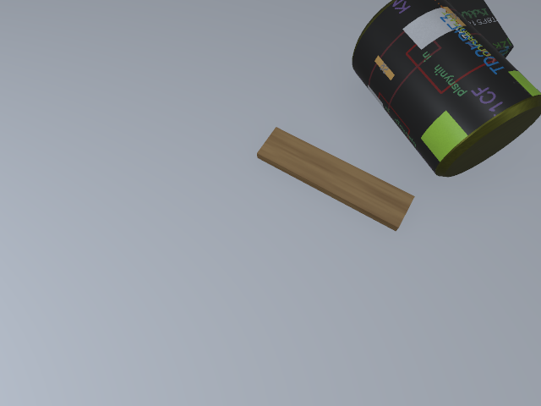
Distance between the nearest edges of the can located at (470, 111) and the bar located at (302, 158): 0.020 m
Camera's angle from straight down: 24 deg
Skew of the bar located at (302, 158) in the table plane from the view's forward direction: 56 deg
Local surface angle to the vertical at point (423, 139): 2 deg
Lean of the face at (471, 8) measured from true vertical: 90 deg
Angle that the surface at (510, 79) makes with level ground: 11 deg
